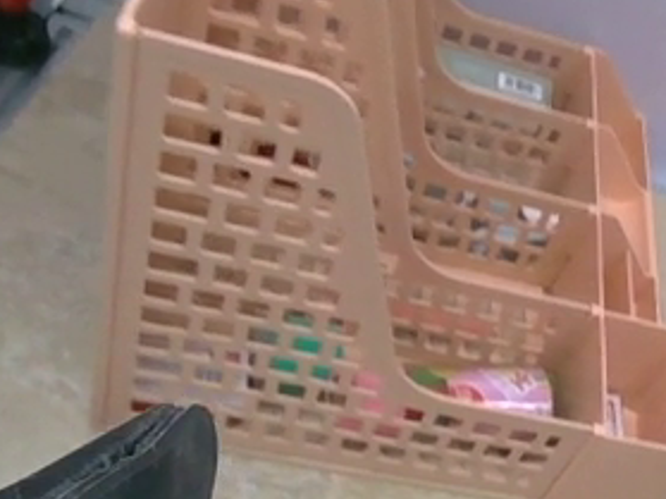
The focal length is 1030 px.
Question: Depth-wise, which is further back, pixel column 139, row 445 or pixel column 235, row 309? Tell me briefly.
Answer: Pixel column 235, row 309, by depth.

Question: Between pixel column 643, row 328 and pixel column 469, row 232, what's the distance? [cm] Tell me briefly.
Answer: About 13.7 cm.

Question: What's the distance to pixel column 347, row 53 from the camera position? [cm] Tell me briefly.
Answer: About 46.0 cm.

Question: How far off is pixel column 438, row 426 from whoever took this picture? [cm] Answer in a sentence.
Answer: I'd say 53.8 cm.

Question: camera to pixel column 643, row 328 distance pls
[cm] Tell me briefly.
Answer: Close to 57.5 cm.

Question: distance camera pixel column 380, row 478
[cm] Answer in a sentence.
Answer: Pixel column 380, row 478 sits about 58.2 cm away.

Question: How far is pixel column 347, row 53 located from pixel column 235, row 309? [cm] Tell me briefly.
Answer: Approximately 12.5 cm.

